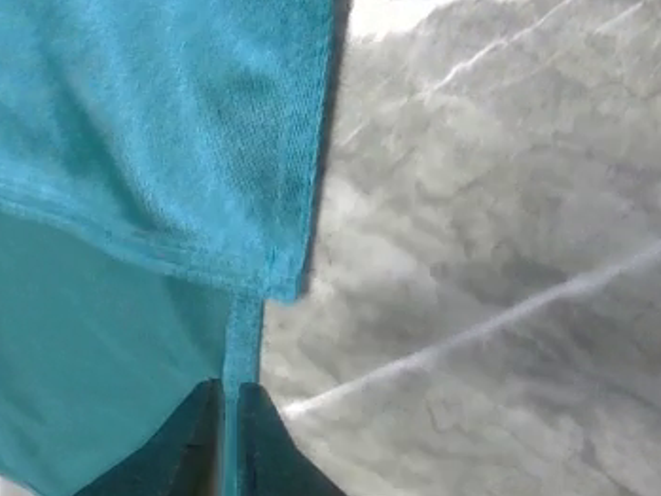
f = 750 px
- How far is the surface at (608, 14) from me, looking through this camera? I need it in inches.
= 4.8
- Where along the depth axis is the surface at (88, 169), counting from the camera? I need it in inches.
= 6.9
- how far is the surface at (430, 389) from the surface at (618, 57) in real life
I need it in inches.
= 3.2
- Give me the range from the camera to the surface at (120, 156). I need it in inches.
= 6.6
- depth check: the surface at (394, 245) vs the surface at (618, 57), which is farther
= surface at (394, 245)
